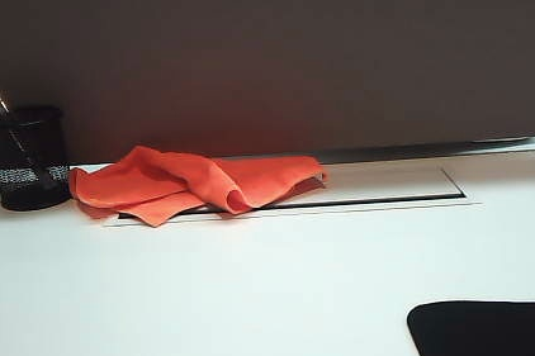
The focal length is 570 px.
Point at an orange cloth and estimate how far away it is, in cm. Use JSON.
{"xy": [154, 184], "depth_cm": 67.0}
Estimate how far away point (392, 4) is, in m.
0.642
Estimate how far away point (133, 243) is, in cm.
56.1
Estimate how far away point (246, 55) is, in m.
0.661
